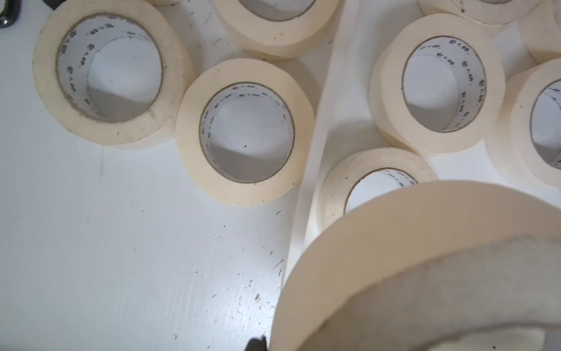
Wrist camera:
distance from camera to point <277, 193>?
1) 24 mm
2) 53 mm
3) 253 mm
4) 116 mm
3)
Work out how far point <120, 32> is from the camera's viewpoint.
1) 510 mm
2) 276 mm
2)
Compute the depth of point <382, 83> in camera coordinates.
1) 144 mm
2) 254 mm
2)
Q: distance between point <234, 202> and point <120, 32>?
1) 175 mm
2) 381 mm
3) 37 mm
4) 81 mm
1)
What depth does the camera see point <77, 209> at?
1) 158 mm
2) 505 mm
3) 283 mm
3)
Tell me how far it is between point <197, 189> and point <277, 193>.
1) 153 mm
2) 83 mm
2)
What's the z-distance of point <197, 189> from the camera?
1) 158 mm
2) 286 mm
2)
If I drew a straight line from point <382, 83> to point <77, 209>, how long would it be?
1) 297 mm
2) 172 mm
1)
